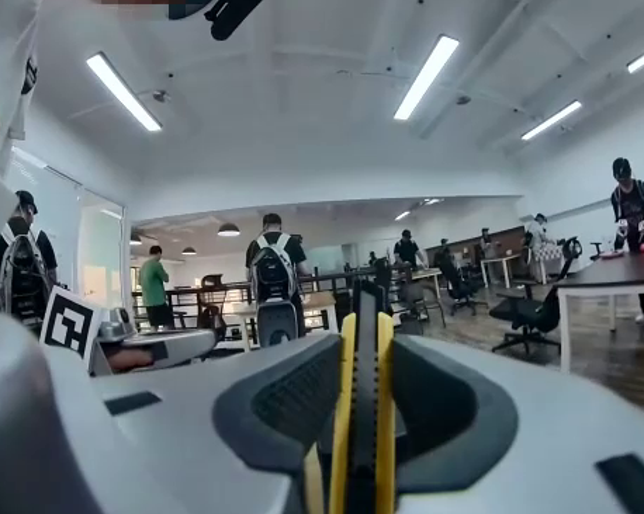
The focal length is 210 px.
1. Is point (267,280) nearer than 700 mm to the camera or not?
No.
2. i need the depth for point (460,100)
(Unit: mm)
1689
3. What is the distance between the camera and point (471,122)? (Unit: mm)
2810
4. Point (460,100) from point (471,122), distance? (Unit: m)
1.758
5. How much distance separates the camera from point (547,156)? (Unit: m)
2.480
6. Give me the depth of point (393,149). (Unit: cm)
333.3
